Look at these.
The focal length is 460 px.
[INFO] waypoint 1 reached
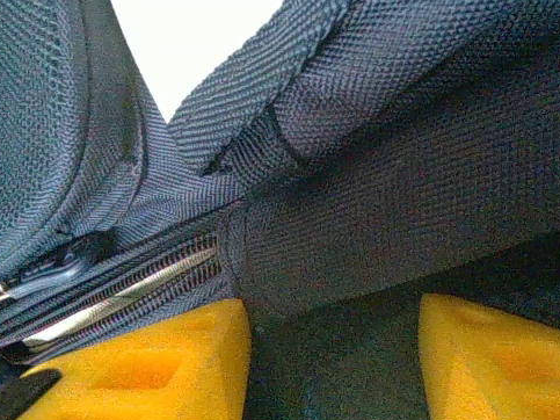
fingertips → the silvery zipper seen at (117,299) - 2.1 inches.
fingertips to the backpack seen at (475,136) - 2.0 inches.
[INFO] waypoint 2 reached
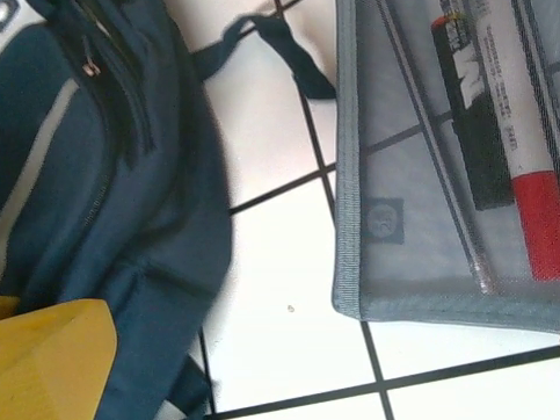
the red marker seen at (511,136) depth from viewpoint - 6.9 inches.
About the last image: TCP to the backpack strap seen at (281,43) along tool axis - 7.3 inches.
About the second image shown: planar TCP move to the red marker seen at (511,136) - Right 2.7 inches / up 0.0 inches.
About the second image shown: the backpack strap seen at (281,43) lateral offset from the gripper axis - Left 1.1 inches.
